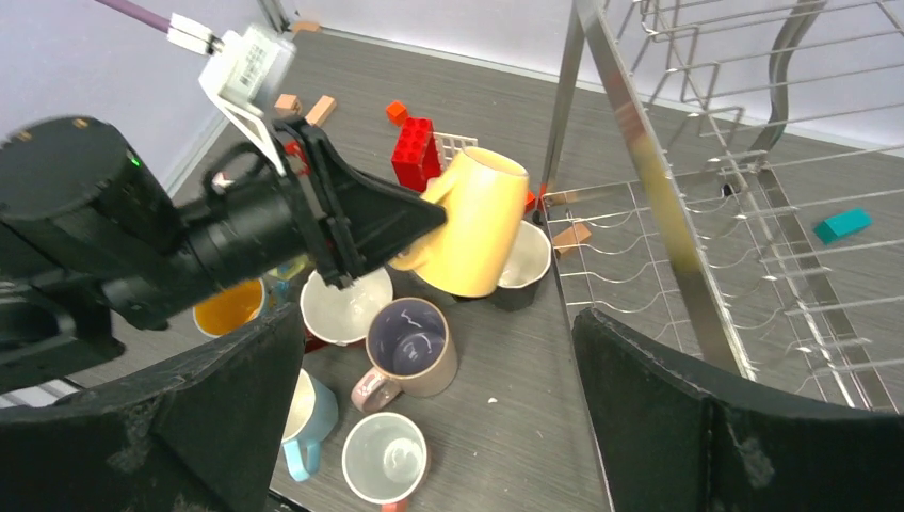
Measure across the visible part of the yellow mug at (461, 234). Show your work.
Actual size ≈ 11.7 cm
Edge pixels: (437, 287), (498, 154)
Apparent size = sqrt((498 - 437)^2 + (287 - 154)^2) = 146 px
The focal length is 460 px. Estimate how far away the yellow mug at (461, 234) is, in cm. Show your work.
Distance from the camera = focal length * actual size / apparent size = 460 * 11.7 / 146 = 36.9 cm
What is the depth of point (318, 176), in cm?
26.6
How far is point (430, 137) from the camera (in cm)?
54.3
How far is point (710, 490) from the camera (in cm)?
7.4
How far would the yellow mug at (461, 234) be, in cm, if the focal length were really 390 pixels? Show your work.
Distance from the camera = focal length * actual size / apparent size = 390 * 11.7 / 146 = 31.3 cm
